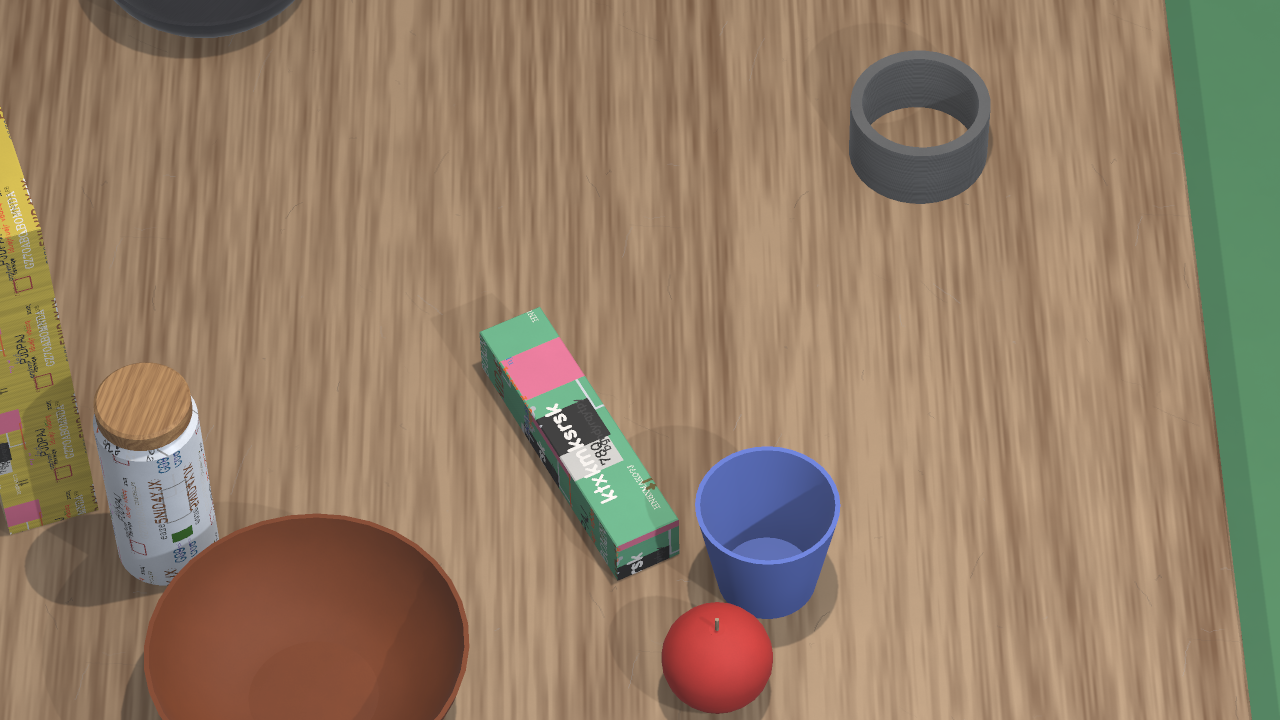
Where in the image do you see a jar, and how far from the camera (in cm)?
(153,470), 247.6 cm

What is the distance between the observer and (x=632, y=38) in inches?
111.93

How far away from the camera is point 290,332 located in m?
2.695

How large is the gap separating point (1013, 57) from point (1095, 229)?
0.156 meters

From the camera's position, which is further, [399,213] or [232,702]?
[399,213]

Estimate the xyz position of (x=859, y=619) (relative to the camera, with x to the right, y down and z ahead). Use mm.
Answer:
(133, 157, 2553)

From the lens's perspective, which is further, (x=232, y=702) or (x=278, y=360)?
(x=278, y=360)

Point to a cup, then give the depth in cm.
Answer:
(767, 527), 258.0 cm

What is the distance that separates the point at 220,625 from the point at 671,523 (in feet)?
0.914

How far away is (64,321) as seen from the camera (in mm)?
2704

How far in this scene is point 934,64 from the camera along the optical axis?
2765mm

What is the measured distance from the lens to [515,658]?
8.334 ft

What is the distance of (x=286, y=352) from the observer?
268.5cm

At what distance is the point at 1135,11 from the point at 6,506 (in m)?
0.837

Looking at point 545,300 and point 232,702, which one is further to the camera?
point 545,300

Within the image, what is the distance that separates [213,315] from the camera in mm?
2705

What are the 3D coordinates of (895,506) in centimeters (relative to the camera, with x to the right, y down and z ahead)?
(15.8, 9.0, 260.4)

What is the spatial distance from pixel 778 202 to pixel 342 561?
0.407m

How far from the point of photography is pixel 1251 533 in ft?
11.396
